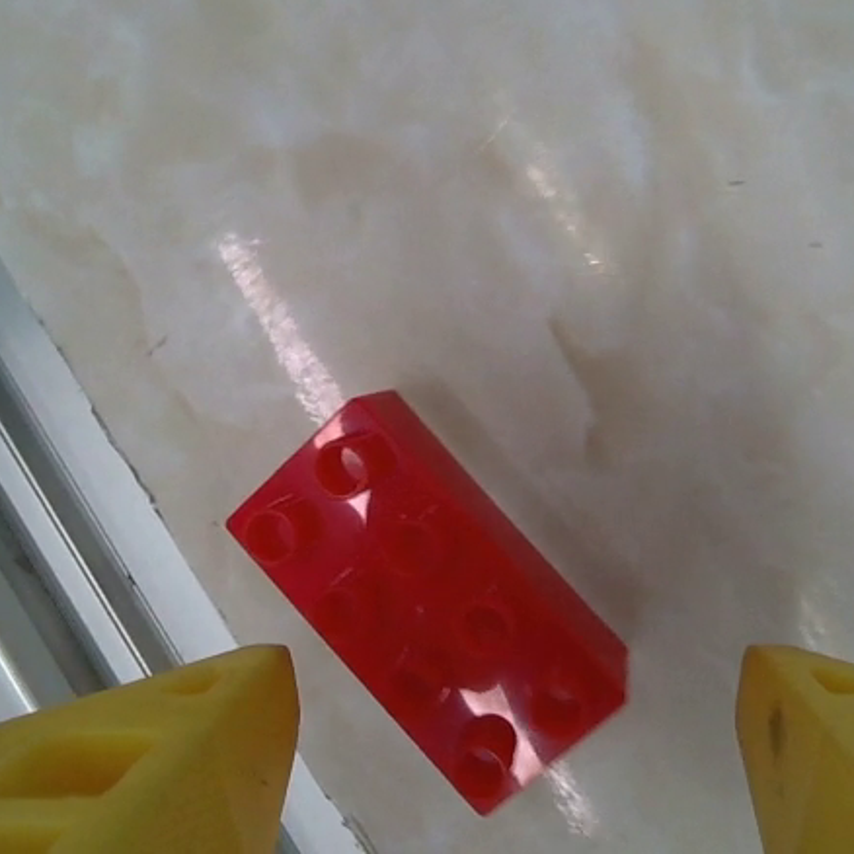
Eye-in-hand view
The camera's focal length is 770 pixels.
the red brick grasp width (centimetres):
3.5
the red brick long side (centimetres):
6.3
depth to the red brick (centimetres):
11.9
